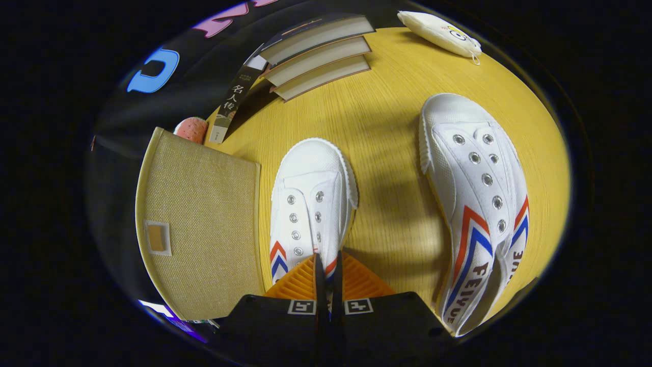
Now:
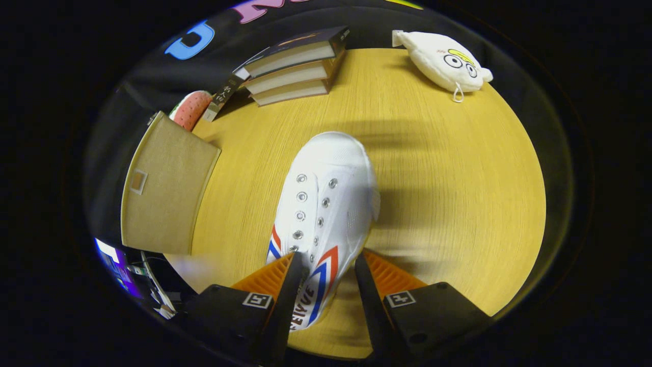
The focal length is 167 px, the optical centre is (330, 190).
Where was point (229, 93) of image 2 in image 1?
[241, 94]
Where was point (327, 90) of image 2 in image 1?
[368, 66]
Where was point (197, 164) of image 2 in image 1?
[237, 189]
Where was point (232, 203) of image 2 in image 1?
hidden
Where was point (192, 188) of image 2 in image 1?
[242, 222]
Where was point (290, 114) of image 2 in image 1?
[342, 96]
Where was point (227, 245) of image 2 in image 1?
hidden
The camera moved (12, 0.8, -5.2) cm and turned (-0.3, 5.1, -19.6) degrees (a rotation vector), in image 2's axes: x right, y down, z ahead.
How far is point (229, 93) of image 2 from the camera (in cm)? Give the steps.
Match in image 1: (241, 94)
Lens distortion: too large to triangulate
Depth by eye ≈ 25.4 cm
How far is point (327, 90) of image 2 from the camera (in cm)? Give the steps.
Match in image 1: (368, 66)
Lens distortion: too large to triangulate
Depth by eye ≈ 24.6 cm
